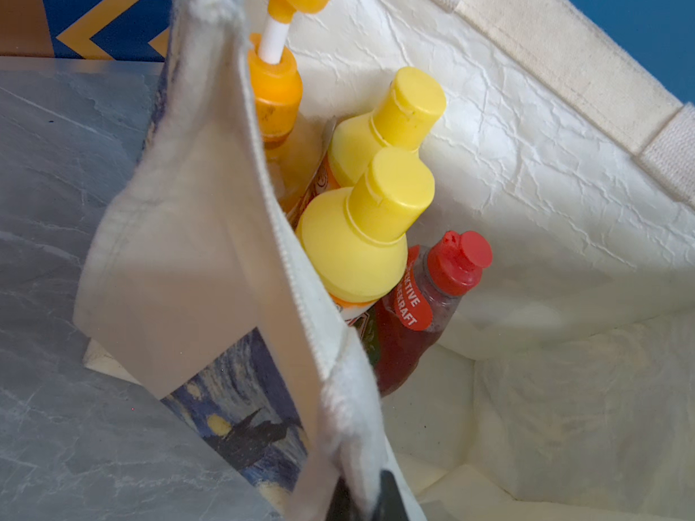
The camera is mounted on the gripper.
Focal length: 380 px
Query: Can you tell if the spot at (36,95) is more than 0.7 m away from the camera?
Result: no
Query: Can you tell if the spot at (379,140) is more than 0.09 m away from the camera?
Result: yes
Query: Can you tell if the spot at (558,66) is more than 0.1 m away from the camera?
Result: yes
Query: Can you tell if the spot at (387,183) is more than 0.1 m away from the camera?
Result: yes
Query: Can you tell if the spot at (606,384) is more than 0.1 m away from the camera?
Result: yes
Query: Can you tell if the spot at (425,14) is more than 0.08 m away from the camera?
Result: yes
